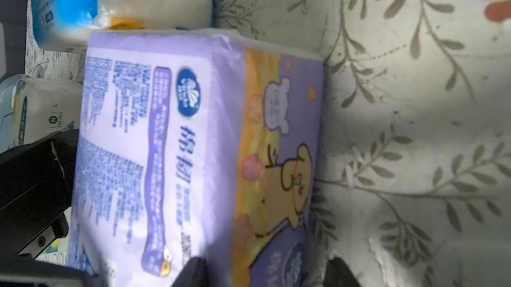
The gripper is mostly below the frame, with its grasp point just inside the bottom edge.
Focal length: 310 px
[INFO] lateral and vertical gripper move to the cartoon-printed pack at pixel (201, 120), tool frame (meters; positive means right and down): [-0.021, -0.041]
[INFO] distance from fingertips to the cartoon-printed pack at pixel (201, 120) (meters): 0.049
